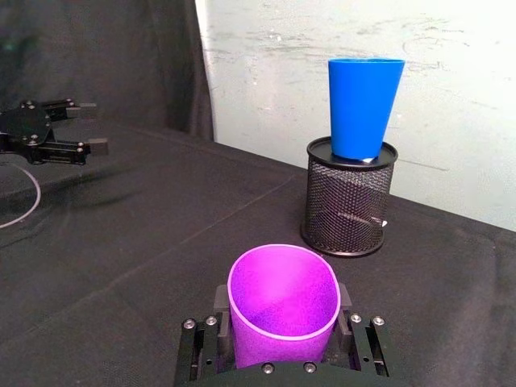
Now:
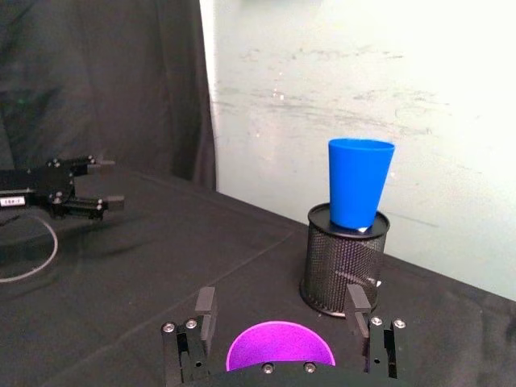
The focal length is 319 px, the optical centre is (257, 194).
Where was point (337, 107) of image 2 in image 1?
[339, 45]
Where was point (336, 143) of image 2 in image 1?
[337, 61]
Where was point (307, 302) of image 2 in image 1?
[308, 243]
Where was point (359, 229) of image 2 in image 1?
[364, 160]
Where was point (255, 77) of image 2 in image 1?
[250, 18]
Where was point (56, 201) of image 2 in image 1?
[32, 143]
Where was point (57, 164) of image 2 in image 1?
[32, 107]
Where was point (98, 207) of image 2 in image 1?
[79, 150]
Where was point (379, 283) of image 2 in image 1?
[385, 223]
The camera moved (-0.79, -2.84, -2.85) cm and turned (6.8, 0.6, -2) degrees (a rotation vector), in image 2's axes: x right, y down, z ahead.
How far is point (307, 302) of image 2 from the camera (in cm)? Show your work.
In image 1: (308, 243)
Lens distortion: small
Without the rotation = (308, 243) rotated by (-6.8, -0.6, 2) degrees = (303, 284)
Parallax in y = 284 - 302 = -18 px
Pixels from centre = 284 - 194 = 90 px
Depth = (focal length · move down - pixels from centre · move ahead) / parallax = (319 · (-2.84) - 90 · (-2.85)) / (-18) = (-905.96 - (-256.5)) / (-18) = -649.46 / (-18) = 36.1 cm
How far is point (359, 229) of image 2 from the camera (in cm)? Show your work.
In image 1: (364, 160)
Lens distortion: small
Without the rotation = (364, 160) rotated by (-6.8, -0.6, 2) degrees = (360, 202)
Parallax in y = 202 - 229 = -27 px
Pixels from centre = 202 - 194 = 8 px
Depth = (focal length · move down - pixels from centre · move ahead) / parallax = (319 · (-2.84) - 8 · (-2.85)) / (-27) = (-905.96 - (-22.8)) / (-27) = -883.16 / (-27) = 32.7 cm
